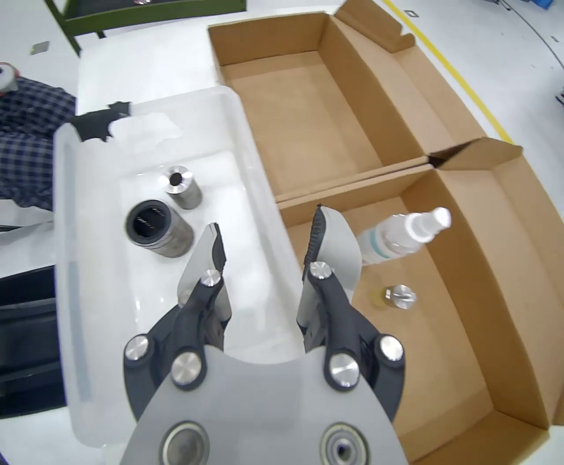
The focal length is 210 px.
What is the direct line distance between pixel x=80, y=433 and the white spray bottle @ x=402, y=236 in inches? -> The vector from pixel x=80, y=433 to the white spray bottle @ x=402, y=236 has a length of 11.5 in.
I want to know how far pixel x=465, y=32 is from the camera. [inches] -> Relative to the camera, pixel x=465, y=32 sits at a depth of 63.4 in.
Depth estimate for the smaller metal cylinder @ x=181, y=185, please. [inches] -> The distance from the camera to the smaller metal cylinder @ x=181, y=185 is 9.6 in.
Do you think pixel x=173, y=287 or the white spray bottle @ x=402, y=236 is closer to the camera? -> When pixel x=173, y=287 and the white spray bottle @ x=402, y=236 are compared by distance to the camera, the closer is the white spray bottle @ x=402, y=236.
